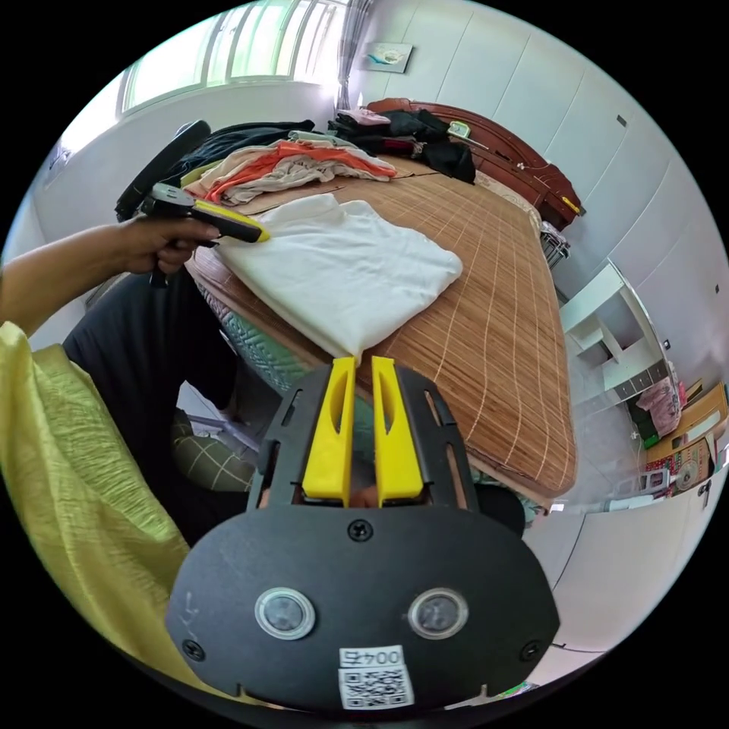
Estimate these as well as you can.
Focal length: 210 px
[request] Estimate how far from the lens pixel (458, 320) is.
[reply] ~37.9cm
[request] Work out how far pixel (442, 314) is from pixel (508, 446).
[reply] ~25.2cm
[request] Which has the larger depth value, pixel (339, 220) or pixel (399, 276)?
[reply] Pixel (339, 220)
